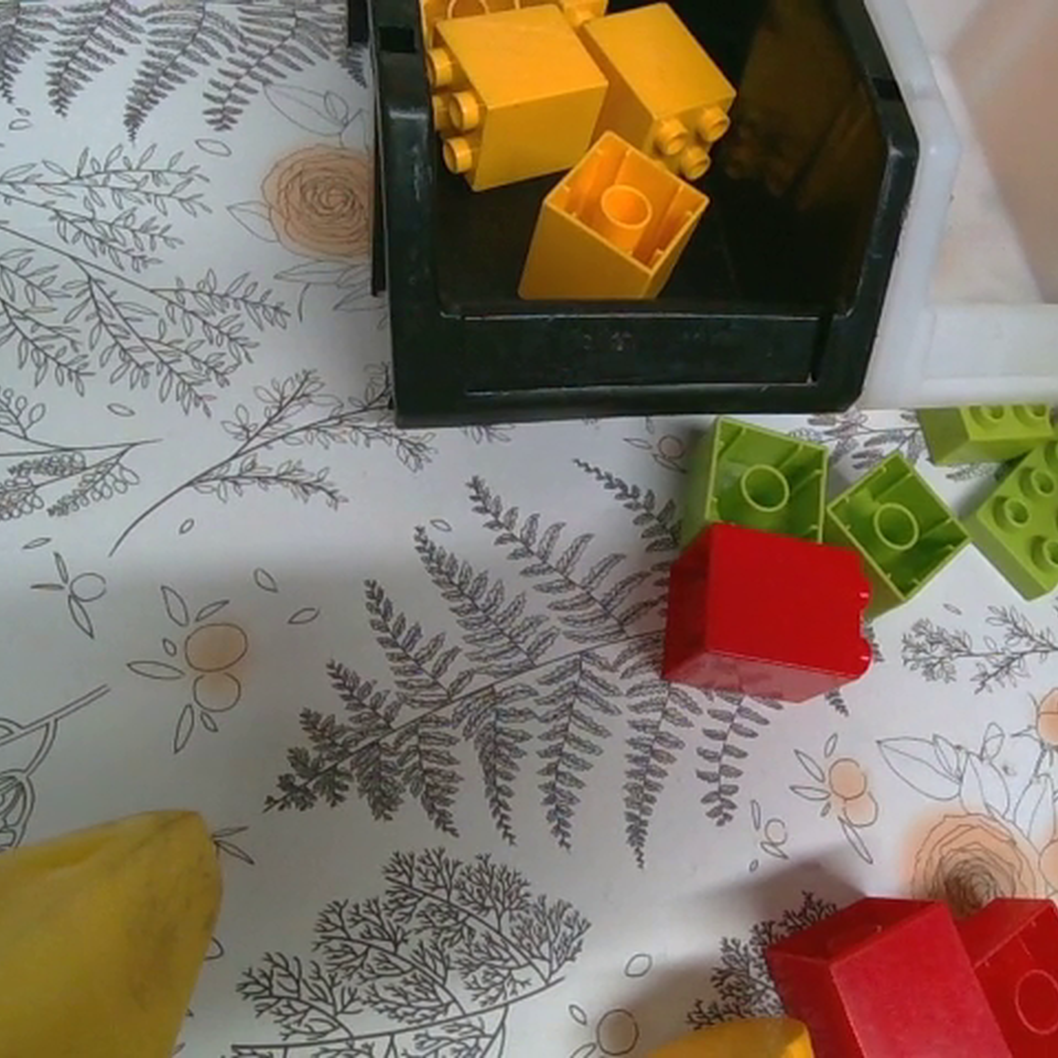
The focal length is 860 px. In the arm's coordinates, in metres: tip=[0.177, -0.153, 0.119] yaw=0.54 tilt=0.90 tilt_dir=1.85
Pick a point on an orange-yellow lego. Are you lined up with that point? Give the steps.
Orange-yellow lego: pixel (516, 87)
Where the gripper would land if lowered straight down: (491, 872)
Gap right in the picture ≈ -0.009 m, ignoring height (the point only appears right of the landing spot because of the viewpoint)
Gap up in the picture ≈ 0.194 m
Picture right, in the arm's axes = (cos(yaw), sin(yaw)) = (cos(0.54), sin(0.54)) = (0.858, 0.514)
Picture up, in the arm's axes = (-sin(yaw), cos(yaw)) = (-0.514, 0.858)
Move = gap right × picture right + gap up × picture up = -0.009 × (0.858, 0.514) + 0.194 × (-0.514, 0.858) = (-0.107, 0.162) m
Target = tip + move = (0.177, -0.153) + (-0.107, 0.162) = (0.070, 0.009) m
Length of the move = √((-0.107)² + 0.162²) = 0.194 m
Lined up (within 0.02 m)? 0.194 ≥ 0.02, so no
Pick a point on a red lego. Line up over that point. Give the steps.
Red lego: pixel (761, 605)
Where the gripper would land if lowered straight down: (491, 872)
Gap right in the picture ≈ 0.053 m
Gap up in the picture ≈ 0.056 m
Picture right, in the arm's axes = (cos(yaw), sin(yaw)) = (cos(0.54), sin(0.54)) = (0.858, 0.514)
Picture up, in the arm's axes = (-sin(yaw), cos(yaw)) = (-0.514, 0.858)
Move = gap right × picture right + gap up × picture up = 0.053 × (0.858, 0.514) + 0.056 × (-0.514, 0.858) = (0.017, 0.075) m
Target = tip + move = (0.177, -0.153) + (0.017, 0.075) = (0.194, -0.078) m
Length of the move = √(0.017² + 0.075²) = 0.077 m
Lined up to begin with (within 0.02 m)? 0.077 ≥ 0.02, so no
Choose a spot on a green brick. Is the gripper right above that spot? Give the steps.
Green brick: pixel (904, 534)
Where the gripper would land if lowered straight down: (491, 872)
Gap right in the picture ≈ 0.102 m
Gap up in the picture ≈ 0.083 m
Picture right, in the arm's axes = (cos(yaw), sin(yaw)) = (cos(0.54), sin(0.54)) = (0.858, 0.514)
Picture up, in the arm's axes = (-sin(yaw), cos(yaw)) = (-0.514, 0.858)
Move = gap right × picture right + gap up × picture up = 0.102 × (0.858, 0.514) + 0.083 × (-0.514, 0.858) = (0.045, 0.124) m
Target = tip + move = (0.177, -0.153) + (0.045, 0.124) = (0.222, -0.029) m
Length of the move = √(0.045² + 0.124²) = 0.132 m
Lined up (within 0.02 m)? 0.132 ≥ 0.02, so no
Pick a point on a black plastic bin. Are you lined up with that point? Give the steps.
Black plastic bin: pixel (761, 325)
Where the gripper would land if lowered straight down: (491, 872)
Gap right in the picture ≈ 0.053 m
Gap up in the picture ≈ 0.123 m
Picture right, in the arm's axes = (cos(yaw), sin(yaw)) = (cos(0.54), sin(0.54)) = (0.858, 0.514)
Picture up, in the arm's axes = (-sin(yaw), cos(yaw)) = (-0.514, 0.858)
Move = gap right × picture right + gap up × picture up = 0.053 × (0.858, 0.514) + 0.123 × (-0.514, 0.858) = (-0.018, 0.133) m
Target = tip + move = (0.177, -0.153) + (-0.018, 0.133) = (0.159, -0.020) m
Length of the move = √((-0.018)² + 0.133²) = 0.134 m
Lined up (within 0.02 m)? 0.134 ≥ 0.02, so no
